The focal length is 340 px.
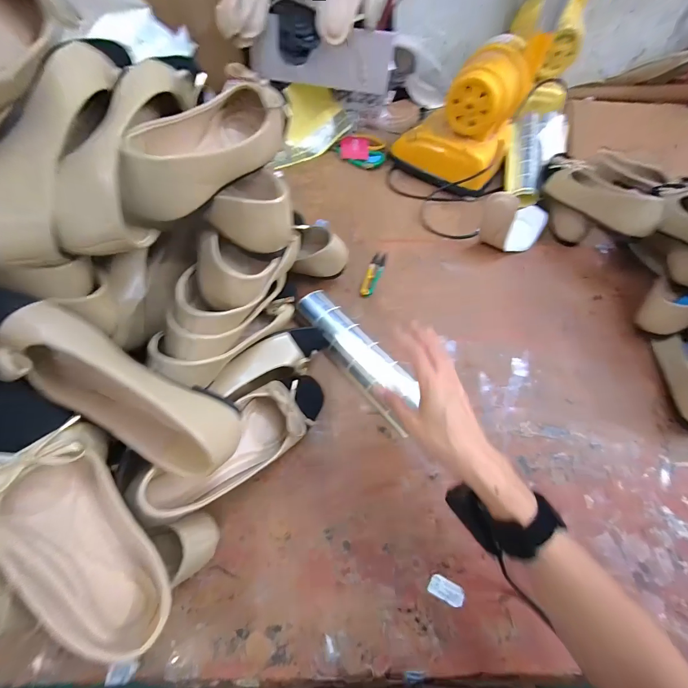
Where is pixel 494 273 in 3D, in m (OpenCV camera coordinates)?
(0.264, -0.123, 0.592)

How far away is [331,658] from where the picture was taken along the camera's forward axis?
351mm

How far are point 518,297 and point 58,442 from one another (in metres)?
0.622

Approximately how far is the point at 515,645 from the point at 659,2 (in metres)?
1.235

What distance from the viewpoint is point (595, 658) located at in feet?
0.854

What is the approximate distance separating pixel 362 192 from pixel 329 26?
24.8cm

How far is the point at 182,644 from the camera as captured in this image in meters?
0.351

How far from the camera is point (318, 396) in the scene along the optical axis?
462 millimetres

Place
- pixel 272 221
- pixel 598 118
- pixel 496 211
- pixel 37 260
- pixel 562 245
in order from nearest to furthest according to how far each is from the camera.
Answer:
pixel 37 260
pixel 272 221
pixel 496 211
pixel 562 245
pixel 598 118

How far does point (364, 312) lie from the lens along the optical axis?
1.818ft

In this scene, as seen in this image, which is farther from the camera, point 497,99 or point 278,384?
point 497,99

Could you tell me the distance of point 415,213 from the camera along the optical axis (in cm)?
64.7

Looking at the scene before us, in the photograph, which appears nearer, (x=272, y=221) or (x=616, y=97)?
(x=272, y=221)

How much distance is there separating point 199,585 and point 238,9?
808 millimetres

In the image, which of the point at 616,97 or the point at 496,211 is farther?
the point at 616,97

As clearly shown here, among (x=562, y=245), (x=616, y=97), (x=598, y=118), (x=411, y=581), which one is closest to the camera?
(x=411, y=581)

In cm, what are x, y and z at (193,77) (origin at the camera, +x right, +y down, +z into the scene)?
(-14.6, -25.9, 32.7)

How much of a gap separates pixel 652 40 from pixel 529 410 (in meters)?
0.958

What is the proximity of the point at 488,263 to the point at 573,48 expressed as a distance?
0.508 metres

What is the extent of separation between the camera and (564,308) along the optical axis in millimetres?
553

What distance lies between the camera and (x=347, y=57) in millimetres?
567

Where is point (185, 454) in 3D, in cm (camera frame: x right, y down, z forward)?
(-16.0, 11.1, 33.9)

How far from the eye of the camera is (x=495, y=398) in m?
0.493
